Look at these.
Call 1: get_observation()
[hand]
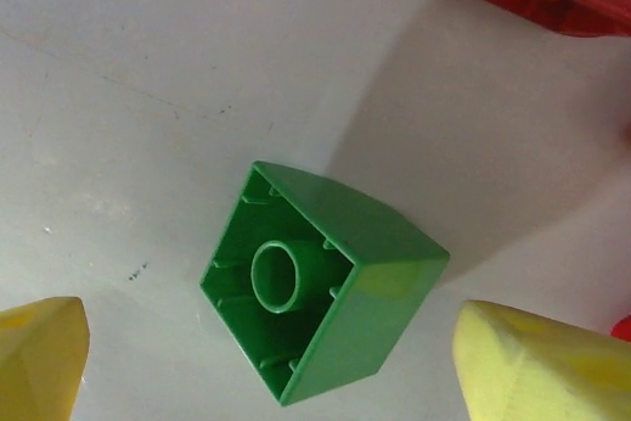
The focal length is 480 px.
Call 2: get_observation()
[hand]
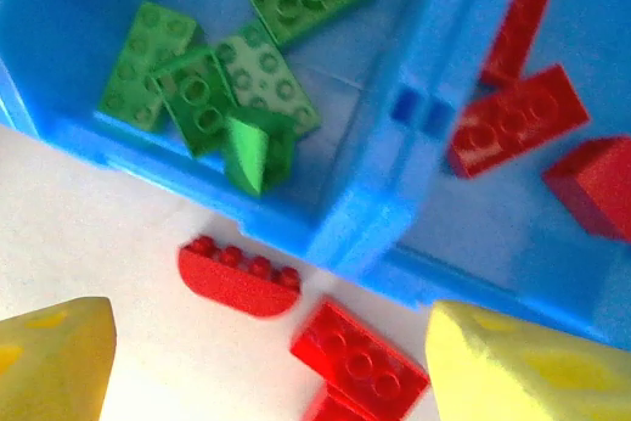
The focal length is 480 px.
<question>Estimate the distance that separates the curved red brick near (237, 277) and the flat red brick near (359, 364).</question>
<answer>2.9 inches</answer>
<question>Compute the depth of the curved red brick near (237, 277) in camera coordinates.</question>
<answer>9.1 inches</answer>
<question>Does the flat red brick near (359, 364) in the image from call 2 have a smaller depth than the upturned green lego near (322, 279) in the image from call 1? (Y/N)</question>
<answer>N</answer>
